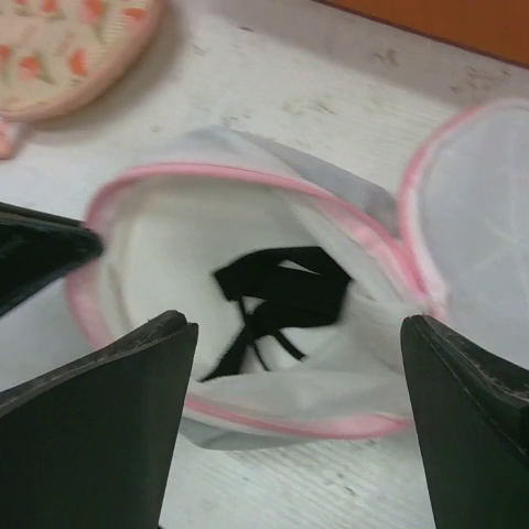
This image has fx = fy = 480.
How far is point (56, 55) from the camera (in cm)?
36.9
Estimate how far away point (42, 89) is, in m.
0.368
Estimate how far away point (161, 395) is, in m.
0.121
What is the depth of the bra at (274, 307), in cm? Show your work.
Real size ≈ 5.3 cm
Opposite edges: (262, 251), (283, 348)
Size in the image = √((283 - 262)² + (348 - 251)²) = 99 px
Distance = focal length × real size / size in the image = 480 × 5.3 / 99 = 25.7 cm
